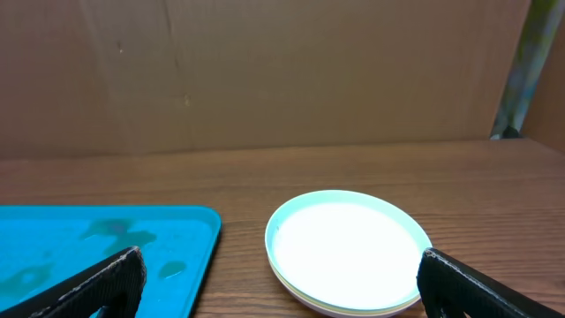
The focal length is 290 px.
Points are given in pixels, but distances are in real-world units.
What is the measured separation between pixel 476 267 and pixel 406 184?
0.177 metres

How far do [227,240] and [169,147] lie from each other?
1.132 feet

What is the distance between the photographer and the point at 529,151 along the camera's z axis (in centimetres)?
55.4

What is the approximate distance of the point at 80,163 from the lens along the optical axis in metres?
0.608

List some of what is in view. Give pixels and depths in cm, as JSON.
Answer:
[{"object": "top plate", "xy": [347, 247], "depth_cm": 33.8}]

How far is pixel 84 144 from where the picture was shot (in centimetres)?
63.2

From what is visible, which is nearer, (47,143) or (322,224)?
(322,224)

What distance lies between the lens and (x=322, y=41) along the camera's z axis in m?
0.532

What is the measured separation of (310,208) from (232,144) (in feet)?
0.974

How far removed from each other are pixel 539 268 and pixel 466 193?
0.479 feet

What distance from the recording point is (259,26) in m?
0.520

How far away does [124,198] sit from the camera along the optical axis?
0.475m

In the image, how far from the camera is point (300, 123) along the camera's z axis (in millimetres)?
606

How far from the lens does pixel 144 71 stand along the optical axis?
559 mm

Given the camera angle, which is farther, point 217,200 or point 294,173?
point 294,173

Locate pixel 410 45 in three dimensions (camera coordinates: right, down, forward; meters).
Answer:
(0.245, -0.210, 0.532)

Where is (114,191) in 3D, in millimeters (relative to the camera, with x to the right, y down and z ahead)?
(-289, 58, 497)

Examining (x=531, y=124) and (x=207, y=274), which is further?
(x=531, y=124)
